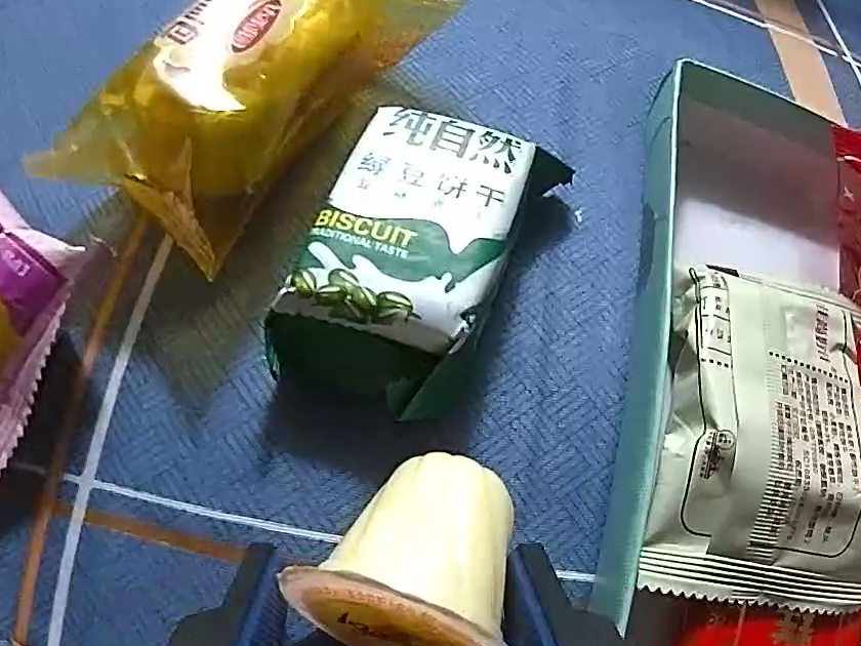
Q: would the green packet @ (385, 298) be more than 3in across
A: no
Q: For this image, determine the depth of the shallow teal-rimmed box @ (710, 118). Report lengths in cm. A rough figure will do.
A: 16cm
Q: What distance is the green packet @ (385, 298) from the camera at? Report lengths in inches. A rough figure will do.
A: 5in
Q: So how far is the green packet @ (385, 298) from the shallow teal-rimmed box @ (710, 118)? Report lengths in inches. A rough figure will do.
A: 5in
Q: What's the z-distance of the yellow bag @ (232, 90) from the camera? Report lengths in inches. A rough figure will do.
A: 5in
